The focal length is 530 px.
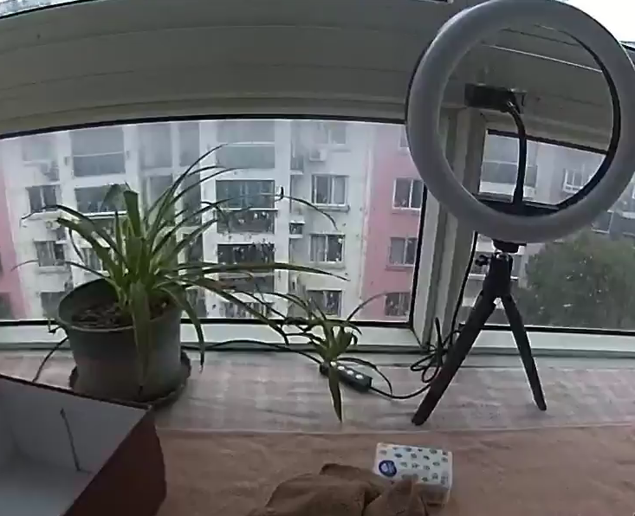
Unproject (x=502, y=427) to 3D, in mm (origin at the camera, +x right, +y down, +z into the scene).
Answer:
(216, 188, 568)

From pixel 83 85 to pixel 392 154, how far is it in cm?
38.4

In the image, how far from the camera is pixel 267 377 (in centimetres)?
64.7

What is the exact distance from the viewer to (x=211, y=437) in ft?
1.74

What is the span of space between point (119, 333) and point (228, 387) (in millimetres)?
165

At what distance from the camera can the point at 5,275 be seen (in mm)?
695

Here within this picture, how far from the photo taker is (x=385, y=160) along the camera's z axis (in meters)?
0.67

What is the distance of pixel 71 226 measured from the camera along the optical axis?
0.55 m

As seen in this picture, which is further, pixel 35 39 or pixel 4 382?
pixel 35 39

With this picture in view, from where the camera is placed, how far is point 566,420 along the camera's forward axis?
1.924 feet

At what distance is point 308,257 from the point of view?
2.344 ft

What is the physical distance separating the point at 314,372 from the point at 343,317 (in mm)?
107

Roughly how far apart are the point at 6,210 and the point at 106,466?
48.3cm

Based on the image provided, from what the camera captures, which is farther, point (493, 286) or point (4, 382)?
point (493, 286)

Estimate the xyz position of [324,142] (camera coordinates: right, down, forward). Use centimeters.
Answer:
(0.9, -14.6, 66.1)

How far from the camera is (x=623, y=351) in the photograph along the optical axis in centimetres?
73.9

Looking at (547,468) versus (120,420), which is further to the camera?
(547,468)

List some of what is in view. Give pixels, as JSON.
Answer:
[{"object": "potted plant", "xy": [127, 317]}, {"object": "tripod", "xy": [518, 144]}, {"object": "tissue pack", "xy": [414, 468]}]
